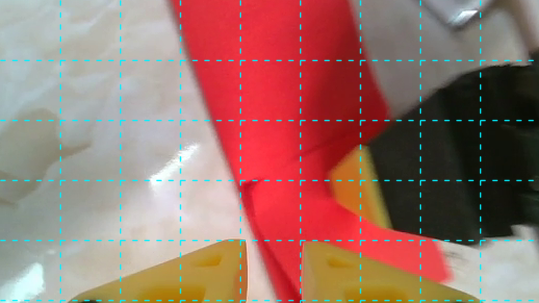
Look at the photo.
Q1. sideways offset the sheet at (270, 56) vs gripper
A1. Left: 0.1 in.

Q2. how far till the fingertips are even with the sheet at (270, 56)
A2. 5.0 in.

